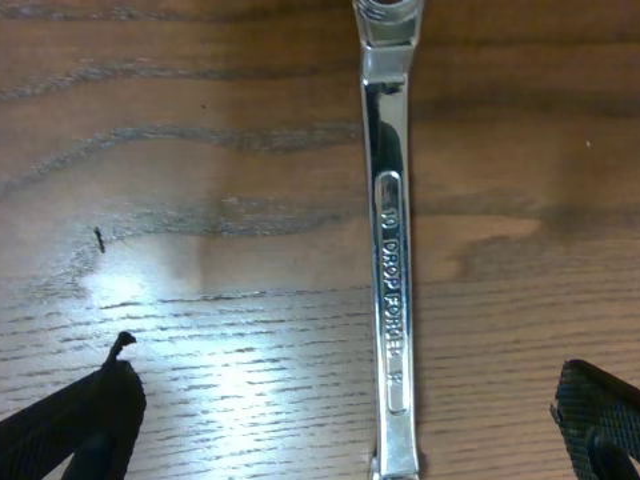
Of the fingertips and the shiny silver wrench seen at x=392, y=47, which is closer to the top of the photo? The shiny silver wrench seen at x=392, y=47 is closer to the top edge than the fingertips.
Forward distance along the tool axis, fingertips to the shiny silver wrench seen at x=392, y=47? 3.2 cm from the fingertips.
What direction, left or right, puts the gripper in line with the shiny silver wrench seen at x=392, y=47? I'd say right.
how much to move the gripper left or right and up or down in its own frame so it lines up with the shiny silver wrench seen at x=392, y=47 The gripper should go 1.0 cm right and 7.0 cm up.
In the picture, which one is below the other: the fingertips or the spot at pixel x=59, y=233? In the picture, the fingertips are below the spot at pixel x=59, y=233.
